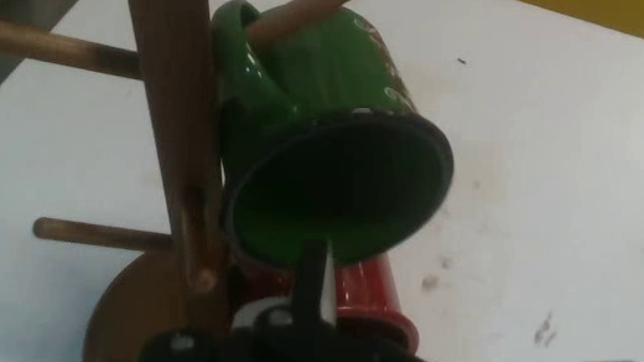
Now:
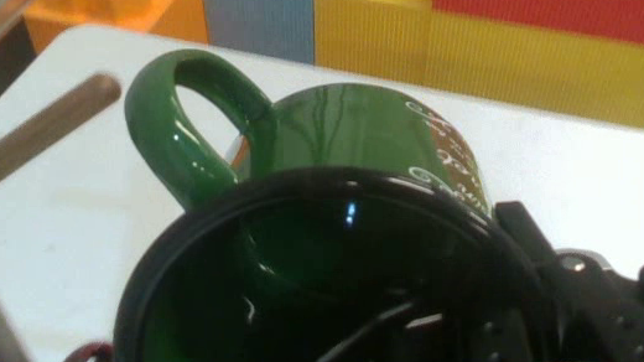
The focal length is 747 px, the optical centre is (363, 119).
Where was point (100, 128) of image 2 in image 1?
hidden
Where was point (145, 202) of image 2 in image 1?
hidden
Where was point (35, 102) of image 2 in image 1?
out of view
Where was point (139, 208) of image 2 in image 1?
hidden
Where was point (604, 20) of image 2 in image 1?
out of view
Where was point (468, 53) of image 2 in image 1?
out of view
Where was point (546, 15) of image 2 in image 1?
out of view
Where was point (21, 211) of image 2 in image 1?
hidden
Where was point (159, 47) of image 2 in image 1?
out of view
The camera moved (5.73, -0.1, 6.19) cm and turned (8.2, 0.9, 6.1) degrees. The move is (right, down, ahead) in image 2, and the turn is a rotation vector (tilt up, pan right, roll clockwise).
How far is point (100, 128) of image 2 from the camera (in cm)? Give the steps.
Same point in image 1: hidden, so can't triangulate
Estimated depth ≈ 60.6 cm
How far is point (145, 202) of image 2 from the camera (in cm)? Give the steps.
Same point in image 1: hidden, so can't triangulate
Estimated depth ≈ 55.1 cm
